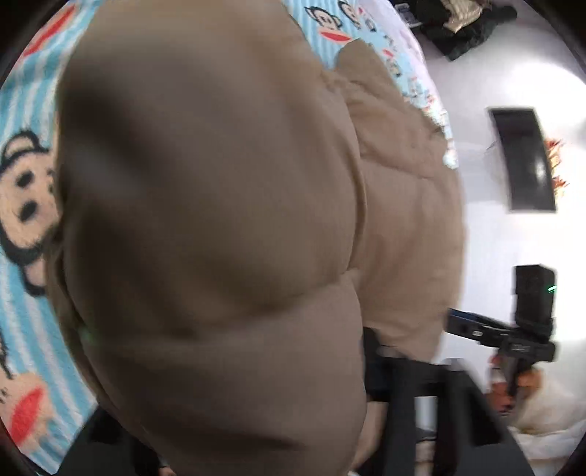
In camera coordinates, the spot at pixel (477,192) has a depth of 113.2 cm.
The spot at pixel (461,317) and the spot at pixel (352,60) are 28.9 cm apart.
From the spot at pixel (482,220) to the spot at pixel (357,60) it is 152.7 cm.
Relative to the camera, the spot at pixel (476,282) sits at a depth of 116.5 cm.
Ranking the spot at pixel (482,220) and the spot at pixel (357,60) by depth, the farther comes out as the spot at pixel (482,220).
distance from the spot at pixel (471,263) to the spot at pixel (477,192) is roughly 48.6 cm
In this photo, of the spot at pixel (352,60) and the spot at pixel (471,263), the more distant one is the spot at pixel (471,263).
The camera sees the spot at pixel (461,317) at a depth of 19.1 cm.
